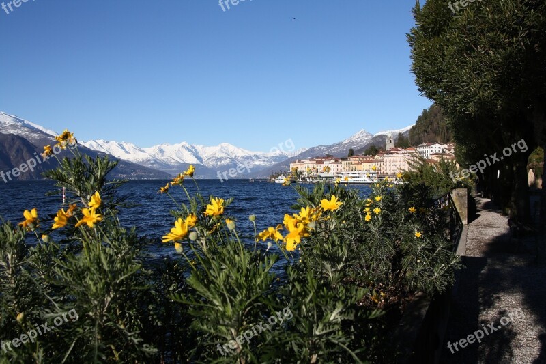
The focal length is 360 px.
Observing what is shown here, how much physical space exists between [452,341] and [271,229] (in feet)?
13.9

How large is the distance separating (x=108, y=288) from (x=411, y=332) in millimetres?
2594

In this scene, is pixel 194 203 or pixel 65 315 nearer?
pixel 65 315

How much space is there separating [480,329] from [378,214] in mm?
2382

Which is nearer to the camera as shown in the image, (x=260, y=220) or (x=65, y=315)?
(x=65, y=315)

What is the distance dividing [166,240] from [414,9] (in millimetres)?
9666

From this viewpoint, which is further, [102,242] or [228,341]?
[102,242]

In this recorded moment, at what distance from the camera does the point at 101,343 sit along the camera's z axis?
1.62 m

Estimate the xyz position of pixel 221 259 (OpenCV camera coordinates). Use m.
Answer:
(-0.27, 0.41, 1.92)

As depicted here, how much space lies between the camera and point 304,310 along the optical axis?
5.46ft

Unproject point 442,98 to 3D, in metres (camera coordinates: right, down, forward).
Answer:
(3.92, -1.92, 8.38)

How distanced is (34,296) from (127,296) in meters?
0.58

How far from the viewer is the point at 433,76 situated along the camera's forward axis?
8133mm

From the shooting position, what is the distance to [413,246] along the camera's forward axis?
4672mm

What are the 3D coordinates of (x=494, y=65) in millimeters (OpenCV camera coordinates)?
(4097, -2146, 6703)

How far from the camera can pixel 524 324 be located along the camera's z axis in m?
5.30

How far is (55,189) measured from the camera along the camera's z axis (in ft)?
9.40

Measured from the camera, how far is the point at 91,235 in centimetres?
237

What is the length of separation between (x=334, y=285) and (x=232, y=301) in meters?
0.69

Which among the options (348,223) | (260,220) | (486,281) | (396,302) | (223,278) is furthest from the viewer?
(260,220)

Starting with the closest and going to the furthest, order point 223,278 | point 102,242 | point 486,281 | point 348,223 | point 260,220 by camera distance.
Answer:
1. point 223,278
2. point 102,242
3. point 348,223
4. point 486,281
5. point 260,220

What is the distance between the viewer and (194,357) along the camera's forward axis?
2.93m

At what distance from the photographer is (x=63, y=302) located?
216cm
